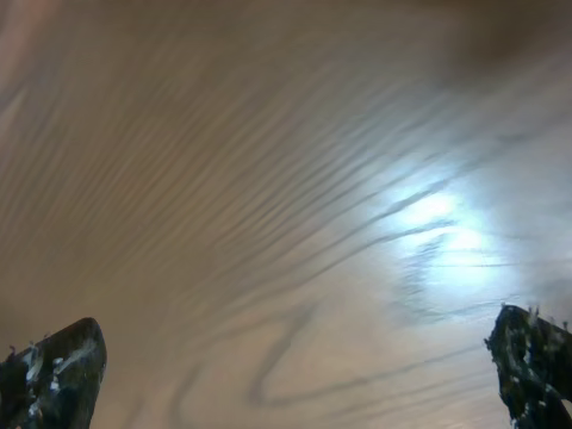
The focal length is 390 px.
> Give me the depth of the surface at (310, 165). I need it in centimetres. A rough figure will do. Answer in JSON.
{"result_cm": 17}
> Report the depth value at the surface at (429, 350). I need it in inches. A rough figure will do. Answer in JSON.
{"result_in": 8}
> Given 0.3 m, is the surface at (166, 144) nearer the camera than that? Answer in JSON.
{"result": true}
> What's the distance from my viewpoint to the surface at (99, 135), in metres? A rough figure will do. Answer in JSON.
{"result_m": 0.19}
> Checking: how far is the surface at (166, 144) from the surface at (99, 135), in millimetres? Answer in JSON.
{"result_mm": 37}
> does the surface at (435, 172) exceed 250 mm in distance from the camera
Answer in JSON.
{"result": false}
